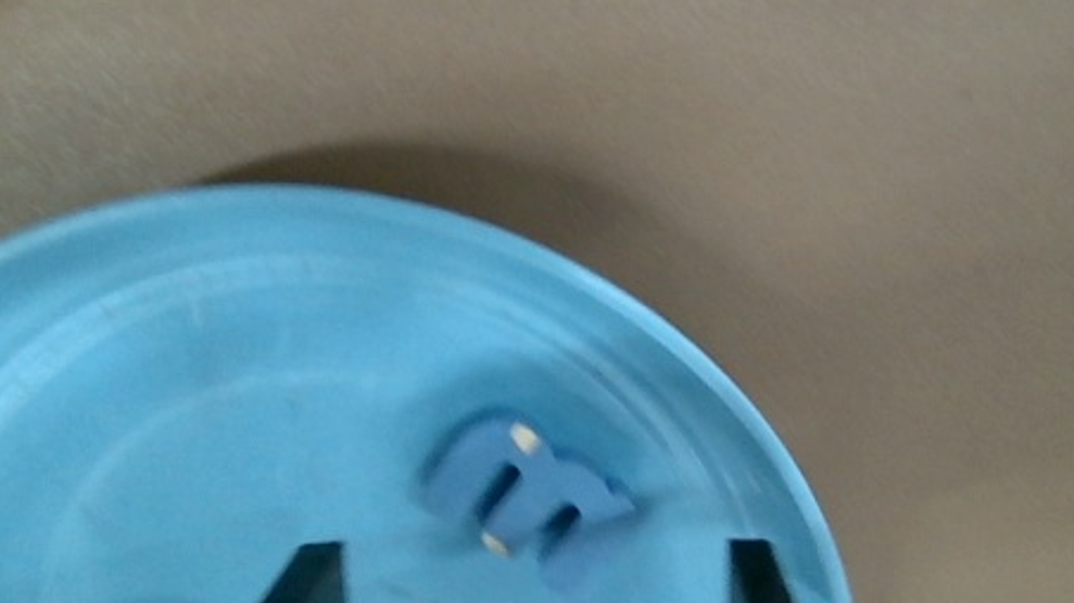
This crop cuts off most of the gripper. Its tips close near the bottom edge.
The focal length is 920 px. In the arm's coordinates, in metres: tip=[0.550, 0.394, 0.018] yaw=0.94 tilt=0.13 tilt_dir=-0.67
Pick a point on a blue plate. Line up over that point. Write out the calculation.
Blue plate: pixel (96, 430)
Going straight down, the gripper lands at: (538, 536)
Gap right in the image ~ -0.083 m
Gap up in the image ~ 0.022 m
Image right, in the arm's axes = (cos(yaw), sin(yaw)) = (cos(0.94), sin(0.94)) = (0.590, 0.808)
Image up, in the arm's axes = (-sin(yaw), cos(yaw)) = (-0.808, 0.590)
Move = gap right * image right + gap up * image up = -0.083 * (0.590, 0.808) + 0.022 * (-0.808, 0.590) = (-0.067, -0.054) m
New position = tip + move = (0.550, 0.394) + (-0.067, -0.054) = (0.483, 0.340) m
Distance to move = sqrt((-0.067)**2 + (-0.054)**2) = 0.086 m
Lined up before moving (within 0.02 m)? 0.086 >= 0.02, so no
